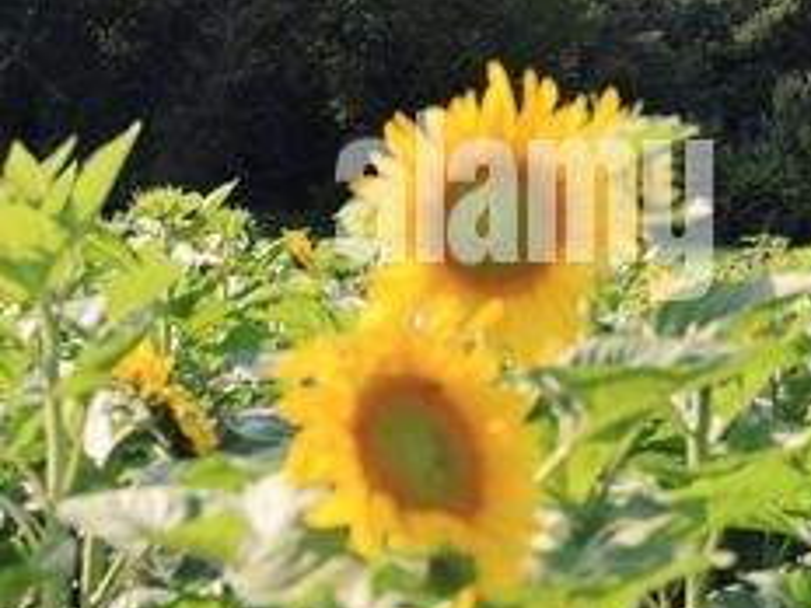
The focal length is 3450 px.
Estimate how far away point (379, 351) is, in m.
2.094
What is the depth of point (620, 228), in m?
2.359
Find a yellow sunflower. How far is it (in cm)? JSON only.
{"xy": [414, 449], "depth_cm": 207.4}
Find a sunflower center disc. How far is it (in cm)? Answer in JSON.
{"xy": [421, 449], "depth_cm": 207.6}
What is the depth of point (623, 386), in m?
2.213
